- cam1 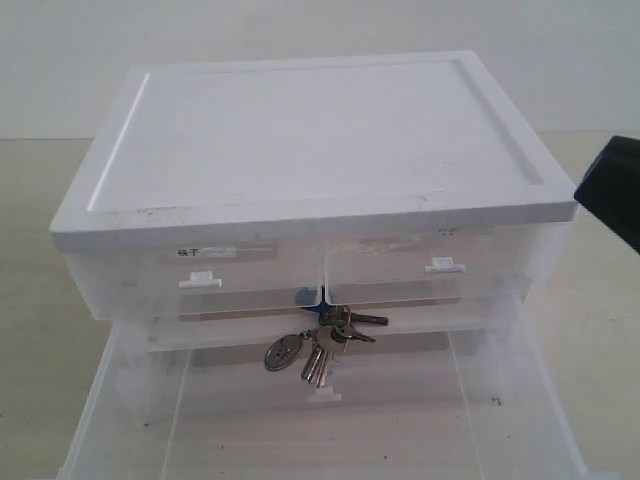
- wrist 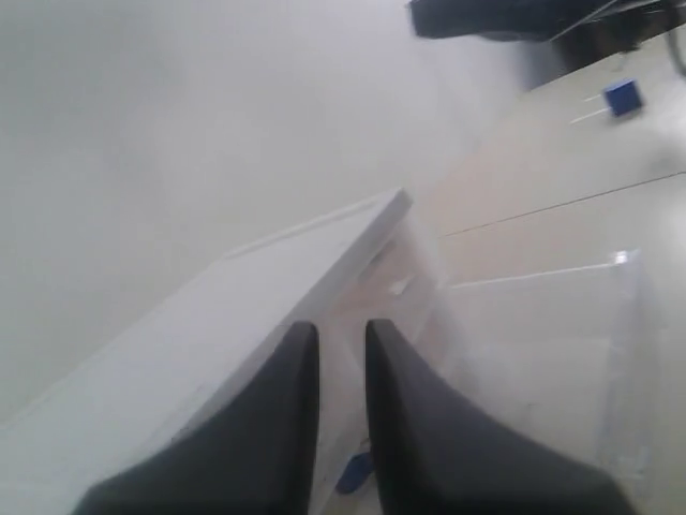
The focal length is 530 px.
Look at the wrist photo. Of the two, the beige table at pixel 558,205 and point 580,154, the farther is point 580,154.
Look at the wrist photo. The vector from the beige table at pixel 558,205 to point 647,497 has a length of 57.1 centimetres.
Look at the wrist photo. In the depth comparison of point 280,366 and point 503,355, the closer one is point 280,366.
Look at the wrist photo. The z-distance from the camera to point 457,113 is 136.6 centimetres.
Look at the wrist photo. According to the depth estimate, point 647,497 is 35.6 centimetres from the camera.
